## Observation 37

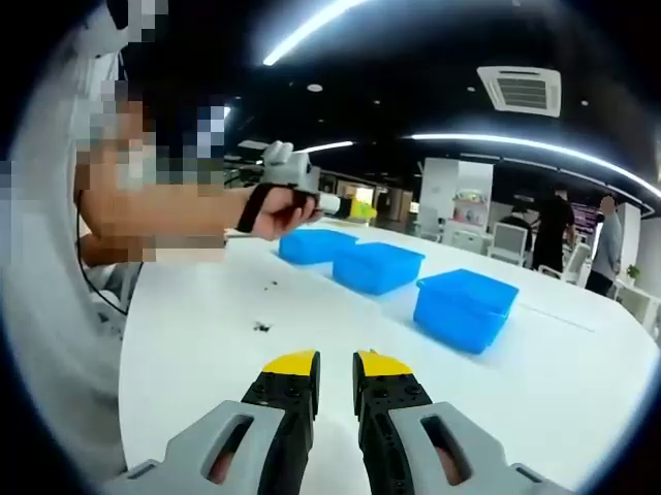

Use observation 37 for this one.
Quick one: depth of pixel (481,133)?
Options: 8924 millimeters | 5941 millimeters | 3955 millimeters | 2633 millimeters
2633 millimeters

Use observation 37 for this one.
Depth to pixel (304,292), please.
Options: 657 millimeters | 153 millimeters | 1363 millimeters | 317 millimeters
317 millimeters

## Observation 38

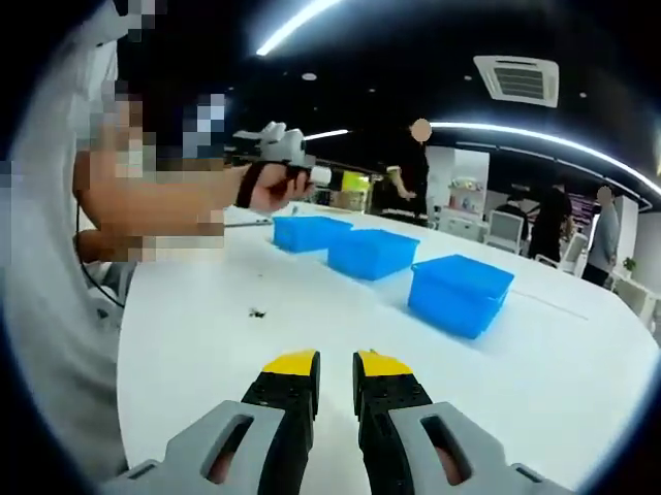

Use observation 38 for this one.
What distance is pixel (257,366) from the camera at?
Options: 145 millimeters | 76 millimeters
145 millimeters

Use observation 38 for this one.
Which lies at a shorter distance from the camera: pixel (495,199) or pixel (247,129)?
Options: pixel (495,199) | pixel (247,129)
pixel (495,199)

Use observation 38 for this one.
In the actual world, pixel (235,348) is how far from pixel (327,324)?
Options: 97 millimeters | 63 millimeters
97 millimeters

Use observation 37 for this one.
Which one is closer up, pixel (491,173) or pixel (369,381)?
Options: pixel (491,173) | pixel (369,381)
pixel (369,381)

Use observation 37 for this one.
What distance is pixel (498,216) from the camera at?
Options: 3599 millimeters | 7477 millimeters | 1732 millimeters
3599 millimeters

